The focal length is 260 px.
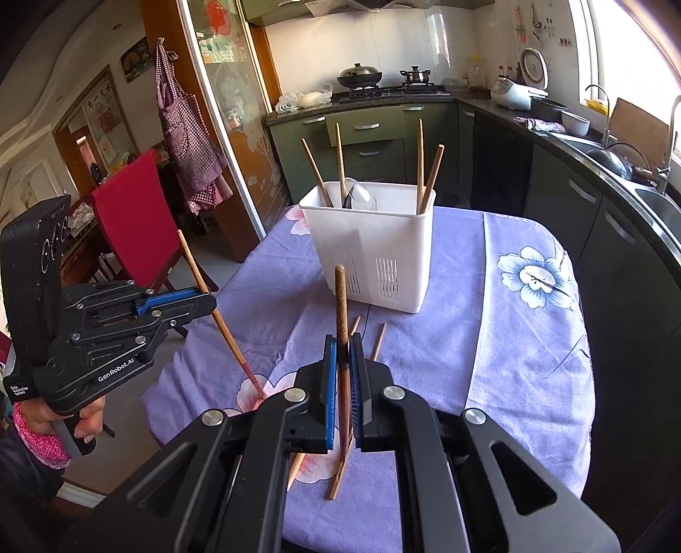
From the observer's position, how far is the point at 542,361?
24.3 cm

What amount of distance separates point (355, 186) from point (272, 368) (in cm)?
24.9

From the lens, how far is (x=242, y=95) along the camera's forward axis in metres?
1.218

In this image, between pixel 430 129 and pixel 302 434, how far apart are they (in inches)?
72.36

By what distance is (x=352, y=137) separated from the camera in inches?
57.71

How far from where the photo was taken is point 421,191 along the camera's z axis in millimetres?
262

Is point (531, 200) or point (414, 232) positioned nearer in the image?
point (414, 232)

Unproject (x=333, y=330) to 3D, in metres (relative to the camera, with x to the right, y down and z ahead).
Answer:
(-0.006, 0.067, 0.349)

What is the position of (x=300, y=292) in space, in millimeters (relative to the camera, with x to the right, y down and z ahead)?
(-59, 18, 412)

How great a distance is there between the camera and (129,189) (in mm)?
819

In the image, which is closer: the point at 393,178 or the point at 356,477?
the point at 356,477

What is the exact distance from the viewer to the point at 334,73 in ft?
5.352

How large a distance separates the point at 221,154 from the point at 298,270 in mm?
1080

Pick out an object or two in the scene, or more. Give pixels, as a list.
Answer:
- pink patterned sleeve (34,438)
- darker reddish-brown wooden chopstick (341,306)

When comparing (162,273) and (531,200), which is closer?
(531,200)

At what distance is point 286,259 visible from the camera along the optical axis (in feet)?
1.577

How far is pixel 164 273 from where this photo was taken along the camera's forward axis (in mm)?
1175

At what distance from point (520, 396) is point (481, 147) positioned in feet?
4.611
